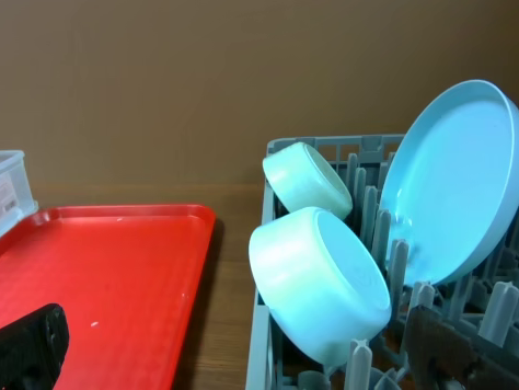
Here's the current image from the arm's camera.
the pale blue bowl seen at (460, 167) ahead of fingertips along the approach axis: 23 cm
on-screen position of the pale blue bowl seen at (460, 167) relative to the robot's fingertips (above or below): above
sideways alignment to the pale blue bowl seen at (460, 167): right: 20 cm
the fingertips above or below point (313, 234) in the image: below
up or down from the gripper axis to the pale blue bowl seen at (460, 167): down
